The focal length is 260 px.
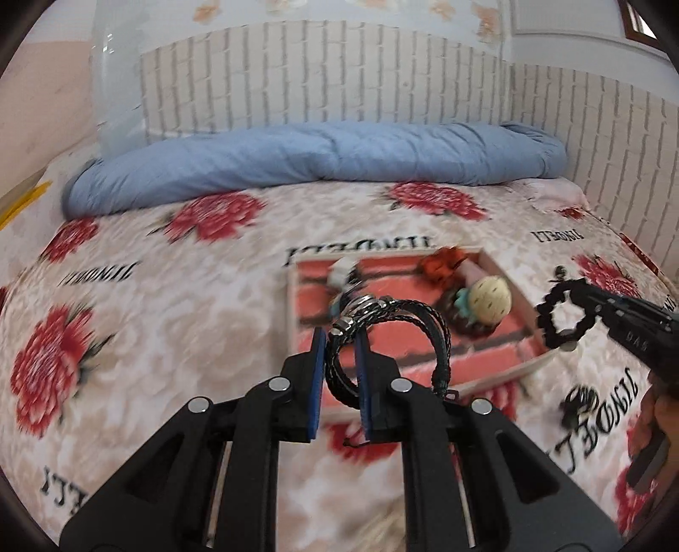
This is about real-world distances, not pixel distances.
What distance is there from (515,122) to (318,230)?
117.2cm

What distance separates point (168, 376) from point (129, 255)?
0.358 meters

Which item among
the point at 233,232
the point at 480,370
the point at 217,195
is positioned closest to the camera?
the point at 480,370

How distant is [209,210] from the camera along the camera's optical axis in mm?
579

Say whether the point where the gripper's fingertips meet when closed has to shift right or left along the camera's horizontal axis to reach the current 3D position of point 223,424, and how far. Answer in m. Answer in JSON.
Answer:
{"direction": "left", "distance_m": 0.033}

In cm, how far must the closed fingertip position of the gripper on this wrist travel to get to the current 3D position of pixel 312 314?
20.5

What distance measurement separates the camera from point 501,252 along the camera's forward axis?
1.491 ft

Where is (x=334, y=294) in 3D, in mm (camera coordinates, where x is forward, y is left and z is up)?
(362, 7, -33)

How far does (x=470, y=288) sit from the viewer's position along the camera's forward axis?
318 millimetres

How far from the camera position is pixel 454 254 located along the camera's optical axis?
380 millimetres

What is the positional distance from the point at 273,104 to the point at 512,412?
120.1 cm

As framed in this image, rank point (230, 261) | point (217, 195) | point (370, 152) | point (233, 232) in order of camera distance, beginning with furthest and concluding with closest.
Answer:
point (370, 152) > point (217, 195) > point (233, 232) > point (230, 261)

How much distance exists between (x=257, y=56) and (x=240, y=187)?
64.5 cm

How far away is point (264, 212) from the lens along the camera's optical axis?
0.581 m

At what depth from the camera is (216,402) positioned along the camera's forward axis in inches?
8.84

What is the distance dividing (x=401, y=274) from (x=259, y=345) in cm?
23.6

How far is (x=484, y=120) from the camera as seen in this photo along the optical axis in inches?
42.47

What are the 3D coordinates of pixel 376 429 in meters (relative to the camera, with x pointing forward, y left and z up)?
(0.062, -0.010, -0.043)

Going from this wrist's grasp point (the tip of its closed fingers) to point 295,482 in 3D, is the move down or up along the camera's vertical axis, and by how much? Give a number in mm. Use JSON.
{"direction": "down", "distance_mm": 149}

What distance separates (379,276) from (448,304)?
116 millimetres

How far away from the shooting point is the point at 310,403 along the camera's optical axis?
2.80 inches

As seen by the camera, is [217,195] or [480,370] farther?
[217,195]

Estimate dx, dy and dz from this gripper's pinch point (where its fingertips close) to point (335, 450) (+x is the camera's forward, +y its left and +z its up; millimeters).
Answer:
(68, 3, -129)

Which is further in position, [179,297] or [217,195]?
[217,195]

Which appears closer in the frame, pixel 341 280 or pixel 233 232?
pixel 341 280

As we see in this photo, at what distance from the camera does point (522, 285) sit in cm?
37.7

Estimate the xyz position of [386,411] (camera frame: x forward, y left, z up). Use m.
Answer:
(0.069, -0.014, -0.042)
